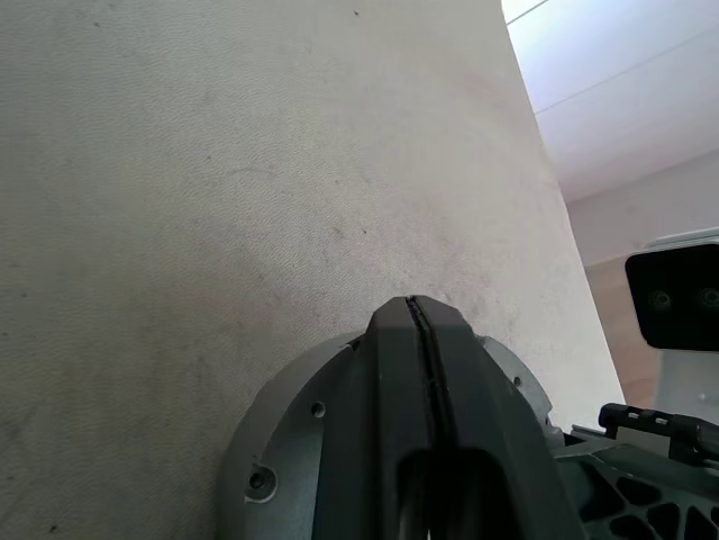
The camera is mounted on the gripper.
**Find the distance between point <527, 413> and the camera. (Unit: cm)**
Roughly 6.5 cm from the viewpoint.

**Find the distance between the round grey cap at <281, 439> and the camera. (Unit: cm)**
Roughly 9.6 cm from the viewpoint.

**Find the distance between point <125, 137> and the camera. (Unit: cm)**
Roughly 11.1 cm from the viewpoint.

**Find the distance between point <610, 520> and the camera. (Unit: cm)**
Roughly 9.7 cm from the viewpoint.

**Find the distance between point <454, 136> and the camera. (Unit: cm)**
Roughly 29.0 cm from the viewpoint.

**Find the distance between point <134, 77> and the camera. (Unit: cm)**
Roughly 11.8 cm from the viewpoint.

